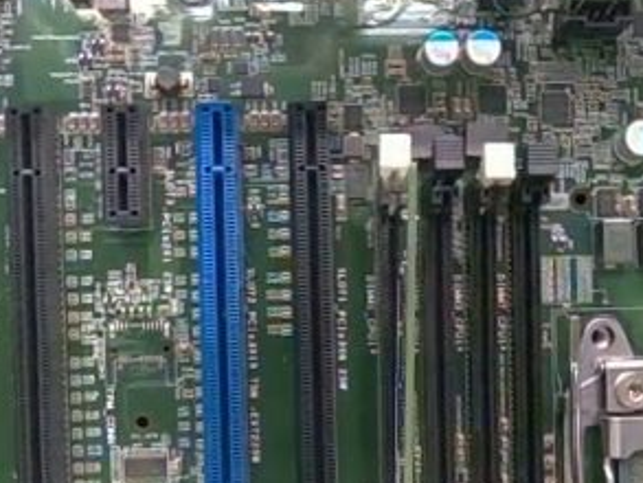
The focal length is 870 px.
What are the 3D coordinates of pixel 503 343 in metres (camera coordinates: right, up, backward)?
(0.042, -0.024, -0.199)

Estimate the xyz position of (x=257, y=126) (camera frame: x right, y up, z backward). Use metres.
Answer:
(-0.014, 0.026, -0.206)

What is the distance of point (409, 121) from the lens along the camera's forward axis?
0.206 meters

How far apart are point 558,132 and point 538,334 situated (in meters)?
0.048

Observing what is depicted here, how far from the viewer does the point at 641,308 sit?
0.660 ft

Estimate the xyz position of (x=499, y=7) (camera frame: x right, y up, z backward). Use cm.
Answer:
(4.2, 5.4, -21.0)

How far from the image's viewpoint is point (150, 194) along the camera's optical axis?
20.3cm

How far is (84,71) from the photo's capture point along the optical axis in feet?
0.679

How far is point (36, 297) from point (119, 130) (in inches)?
1.65

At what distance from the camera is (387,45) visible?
208 mm

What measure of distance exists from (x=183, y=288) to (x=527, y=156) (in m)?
0.082

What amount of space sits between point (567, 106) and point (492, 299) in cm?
4.9

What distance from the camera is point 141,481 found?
196 millimetres

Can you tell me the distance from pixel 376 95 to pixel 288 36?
0.024 meters

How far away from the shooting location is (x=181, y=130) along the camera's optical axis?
206mm

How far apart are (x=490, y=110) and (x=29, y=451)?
0.131m

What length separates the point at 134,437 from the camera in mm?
197

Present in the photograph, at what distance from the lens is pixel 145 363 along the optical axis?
0.199 m
